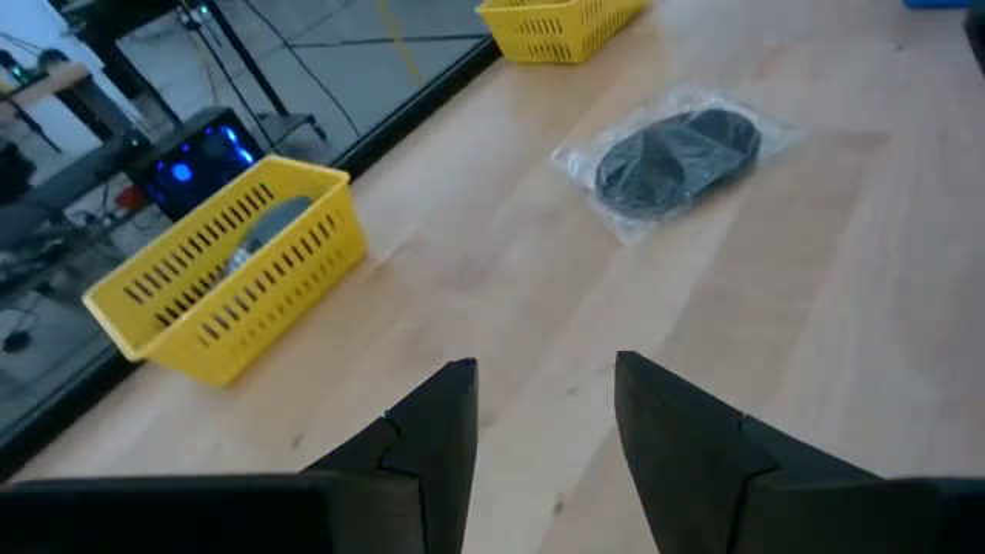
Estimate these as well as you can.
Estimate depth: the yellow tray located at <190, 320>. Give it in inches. Roughly 10.0in.
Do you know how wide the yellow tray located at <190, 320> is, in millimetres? Around 144mm, I'd say.
